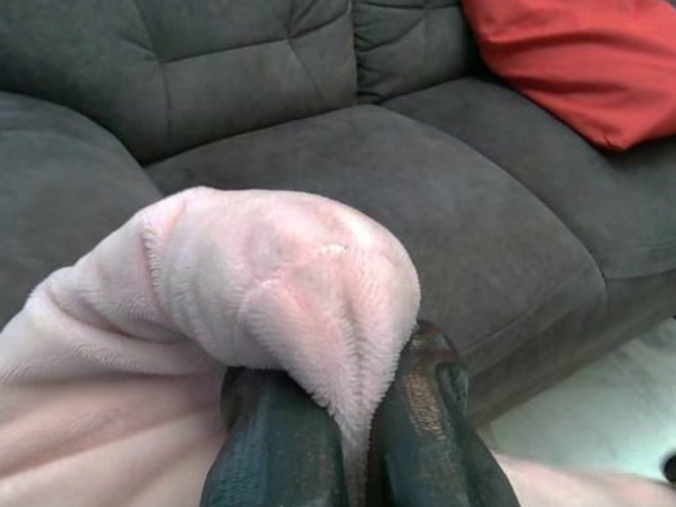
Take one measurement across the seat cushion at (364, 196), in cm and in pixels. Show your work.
True size ≈ 53.0 cm
Edge pixels: (254, 132), (567, 315)
Apparent size = sqrt((567 - 254)^2 + (315 - 132)^2) = 363 px
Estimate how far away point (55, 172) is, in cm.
53.6
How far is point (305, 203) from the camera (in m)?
0.083
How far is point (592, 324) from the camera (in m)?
0.764
